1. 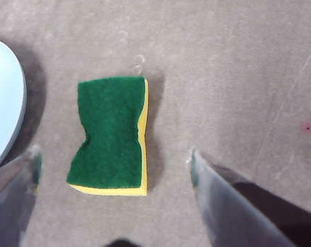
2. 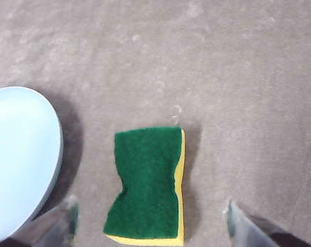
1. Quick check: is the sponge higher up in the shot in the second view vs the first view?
No
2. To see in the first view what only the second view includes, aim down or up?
Up
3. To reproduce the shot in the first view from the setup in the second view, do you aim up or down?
Down
